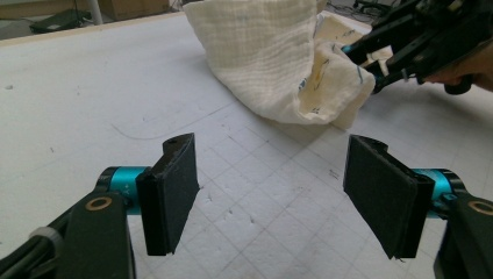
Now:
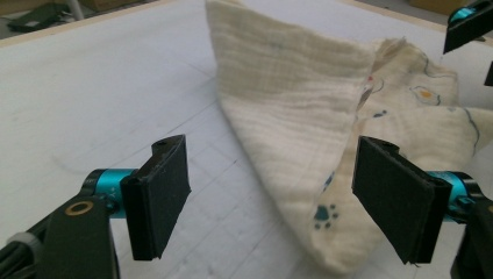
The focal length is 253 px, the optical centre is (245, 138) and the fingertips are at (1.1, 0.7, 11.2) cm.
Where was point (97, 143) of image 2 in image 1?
[148, 118]
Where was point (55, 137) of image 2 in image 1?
[112, 110]
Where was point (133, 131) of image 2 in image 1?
[178, 111]
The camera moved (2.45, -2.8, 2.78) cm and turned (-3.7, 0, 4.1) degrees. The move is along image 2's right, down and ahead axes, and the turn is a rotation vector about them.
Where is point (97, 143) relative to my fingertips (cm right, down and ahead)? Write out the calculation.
In image 1: (148, 118)
Lens distortion: small
With the camera's turn undone = (148, 118) rotated by (3.7, 0, -4.1) degrees = (146, 109)
Disparity in x = 146 − 97 = 49 px
Pixels from centre = 146 − 245 = -99 px
Depth = (focal length × move right − pixels from centre × move ahead) / disparity = (253 × 2.45 − (-99) × 2.78) / 49 = (619.85 − (-275.22)) / 49 = 895.07 / 49 = 18.3 cm
Right of the camera = (x − centre x) × depth / focal length = (97 − 245) × 18.3 / 253 = -10.7 cm
Down from the camera = (y − centre y) × depth / focal length = (143 − 138) × 18.3 / 253 = 0.4 cm
From the fingertips = (right, down, depth) − fingertips = (-10.7, 0.4, 18.3) − (1.1, 0.7, 11.2) = (-11.8, -0.3, 7.1) cm
Would closing now pinch that exact spot? no
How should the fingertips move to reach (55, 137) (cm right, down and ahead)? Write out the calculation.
In image 1: (112, 110)
Lens distortion: small
With the camera's turn undone = (112, 110) rotated by (3.7, 0, -4.1) degrees = (109, 103)
Disparity in x = 109 − 55 = 54 px
Pixels from centre = 109 − 245 = -136 px
Depth = (focal length × move right − pixels from centre × move ahead) / disparity = (253 × 2.45 − (-136) × 2.78) / 54 = (619.85 − (-378.08)) / 54 = 997.93 / 54 = 18.5 cm
Right of the camera ≈ -14.1 cm
Down from the camera ≈ -0.1 cm
From the fingertips = (right, down, depth) − fingertips = (-14.1, -0.1, 18.5) − (1.1, 0.7, 11.2) = (-15.2, -0.8, 7.3) cm
Would closing now pinch that exact spot? no
